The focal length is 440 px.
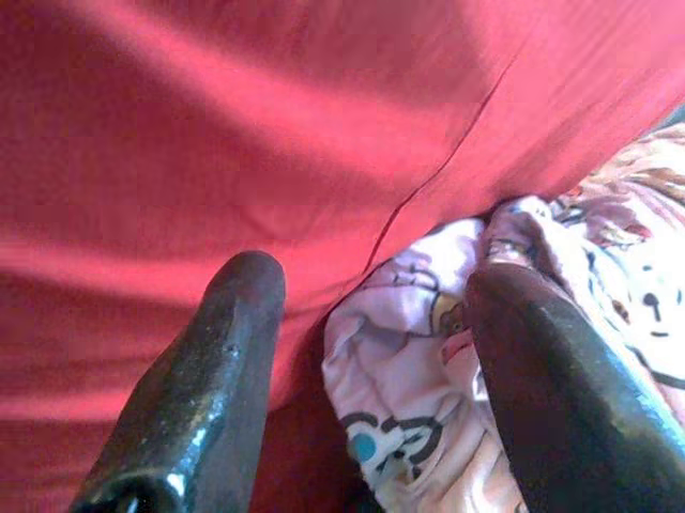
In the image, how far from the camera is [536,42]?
19.3cm

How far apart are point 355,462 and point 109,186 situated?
35.0cm

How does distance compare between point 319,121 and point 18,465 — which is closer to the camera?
point 319,121

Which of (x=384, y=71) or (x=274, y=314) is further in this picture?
(x=384, y=71)

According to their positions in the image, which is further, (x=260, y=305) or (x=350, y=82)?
(x=350, y=82)

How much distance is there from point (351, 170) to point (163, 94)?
0.09 meters

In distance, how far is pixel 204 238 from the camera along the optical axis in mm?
155

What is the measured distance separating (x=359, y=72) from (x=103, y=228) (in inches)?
3.61

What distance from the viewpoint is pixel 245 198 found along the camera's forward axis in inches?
5.94

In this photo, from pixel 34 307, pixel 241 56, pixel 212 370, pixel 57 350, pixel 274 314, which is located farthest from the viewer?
pixel 57 350

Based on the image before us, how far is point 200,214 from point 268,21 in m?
0.07

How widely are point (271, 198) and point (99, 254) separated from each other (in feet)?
0.20

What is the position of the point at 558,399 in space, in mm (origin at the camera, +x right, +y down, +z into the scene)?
(32, 22, 64)

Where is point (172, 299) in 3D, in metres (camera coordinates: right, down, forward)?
(-0.066, 0.018, 0.168)

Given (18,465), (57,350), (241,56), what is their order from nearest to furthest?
1. (241,56)
2. (57,350)
3. (18,465)

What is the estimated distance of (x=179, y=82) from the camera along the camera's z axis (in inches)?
4.10

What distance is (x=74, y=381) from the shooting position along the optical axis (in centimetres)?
18.1

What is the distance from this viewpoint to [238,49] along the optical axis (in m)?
0.11

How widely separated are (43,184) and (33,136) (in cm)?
1.4

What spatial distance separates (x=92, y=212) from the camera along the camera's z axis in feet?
0.40

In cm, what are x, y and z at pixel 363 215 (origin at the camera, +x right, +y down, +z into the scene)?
(1.0, -2.0, 22.5)

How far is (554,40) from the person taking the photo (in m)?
0.20

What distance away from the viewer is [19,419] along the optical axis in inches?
7.23
